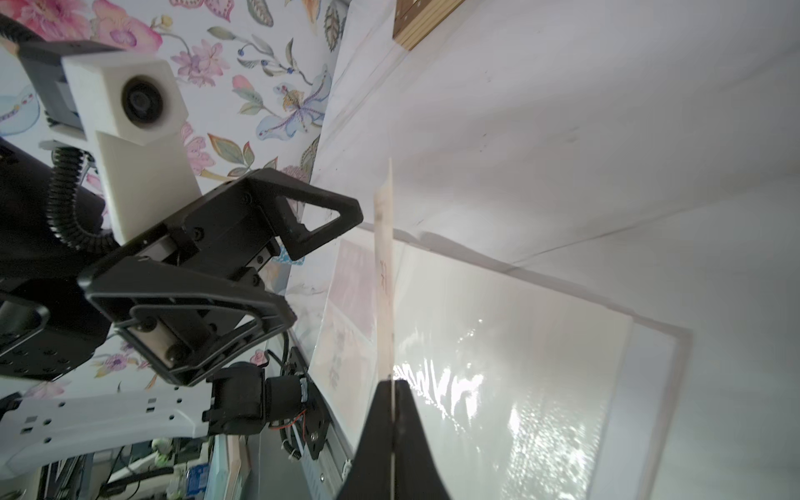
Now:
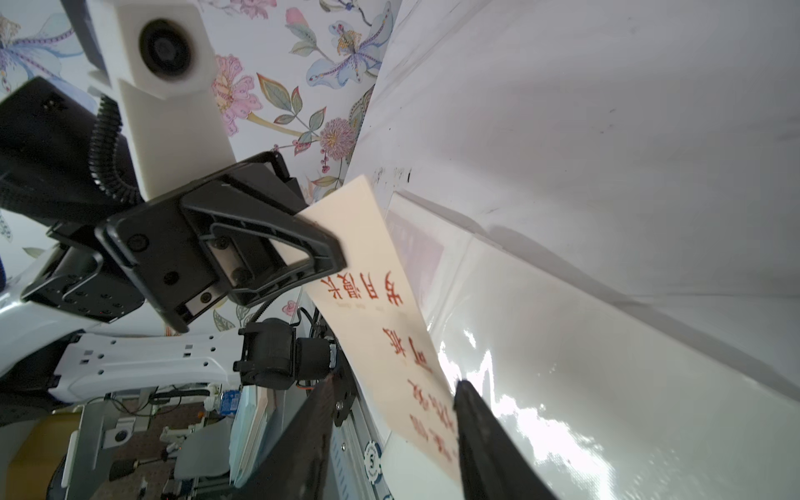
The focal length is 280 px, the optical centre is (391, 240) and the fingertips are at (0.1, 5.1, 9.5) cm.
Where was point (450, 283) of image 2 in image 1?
[394, 289]
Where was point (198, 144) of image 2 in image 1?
[170, 184]
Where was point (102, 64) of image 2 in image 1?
[77, 121]
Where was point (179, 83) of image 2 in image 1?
[155, 130]
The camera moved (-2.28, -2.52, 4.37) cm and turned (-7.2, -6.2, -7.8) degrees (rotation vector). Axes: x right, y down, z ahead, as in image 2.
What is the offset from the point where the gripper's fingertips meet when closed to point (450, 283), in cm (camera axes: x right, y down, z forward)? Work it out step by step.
In image 1: (394, 289)
Lens distortion: small
With the camera's turn undone = (394, 289) rotated by (7.2, 6.2, 7.8) degrees = (420, 256)
Shift in x = 420 - 450 = -30 px
Pixels from centre = 420 - 391 = 29 px
Depth = (focal length × move right - pixels from centre × move ahead) / shift = (280 × (-2.28) - 29 × 4.37) / (-30) = (-638.4 - 126.73) / (-30) = -765.13 / (-30) = 25.5 cm
Right of the camera ≈ 5.4 cm
Down from the camera ≈ 3.7 cm
From the fingertips = (right, down, depth) - fingertips = (5.4, 3.7, 25.5) - (0.1, 5.1, 9.5) = (5.3, -1.4, 16.0) cm
Between the fingers? no
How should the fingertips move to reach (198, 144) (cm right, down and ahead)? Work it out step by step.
In image 1: (170, 184)
Lens distortion: small, but non-square pixels can throw off triangulation
Depth ≈ 13.8 cm
Right of the camera ≈ -9.5 cm
Down from the camera ≈ -4.4 cm
From the fingertips = (right, down, depth) - fingertips = (-9.5, -4.4, 13.8) - (0.1, 5.1, 9.5) = (-9.6, -9.5, 4.3) cm
Between the fingers? no
